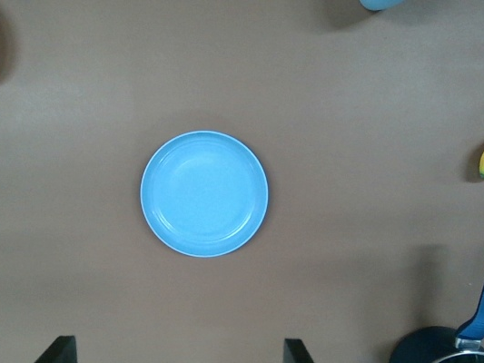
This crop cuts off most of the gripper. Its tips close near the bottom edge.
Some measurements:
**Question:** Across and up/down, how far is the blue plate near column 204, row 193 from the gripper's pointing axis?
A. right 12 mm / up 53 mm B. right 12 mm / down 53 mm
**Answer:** A

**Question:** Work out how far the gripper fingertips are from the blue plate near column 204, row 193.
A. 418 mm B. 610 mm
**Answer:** A

